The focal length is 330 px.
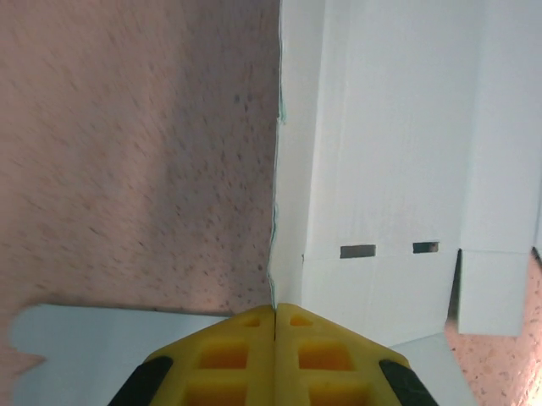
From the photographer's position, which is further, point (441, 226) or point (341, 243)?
point (441, 226)

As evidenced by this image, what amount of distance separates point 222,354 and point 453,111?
149mm

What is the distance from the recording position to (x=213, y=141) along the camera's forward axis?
8.58 inches

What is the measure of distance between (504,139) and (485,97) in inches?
0.92

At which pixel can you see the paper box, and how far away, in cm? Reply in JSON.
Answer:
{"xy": [389, 161], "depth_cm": 13.7}

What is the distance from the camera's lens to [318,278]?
123mm

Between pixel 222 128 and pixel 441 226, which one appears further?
pixel 222 128

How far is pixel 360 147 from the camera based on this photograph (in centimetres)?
12.9

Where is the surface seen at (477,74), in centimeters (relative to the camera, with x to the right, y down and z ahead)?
(10.2, -6.4, 16.1)

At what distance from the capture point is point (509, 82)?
0.539 feet

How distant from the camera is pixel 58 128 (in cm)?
24.7

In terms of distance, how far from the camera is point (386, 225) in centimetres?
14.0

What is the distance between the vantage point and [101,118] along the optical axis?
0.783ft

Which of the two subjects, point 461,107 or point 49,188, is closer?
point 461,107

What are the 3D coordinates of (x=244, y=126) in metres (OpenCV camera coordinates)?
(-0.017, -0.049, 0.214)

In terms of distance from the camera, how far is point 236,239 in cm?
21.2

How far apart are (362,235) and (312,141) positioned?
4.6 cm

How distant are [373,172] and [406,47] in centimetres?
5.7
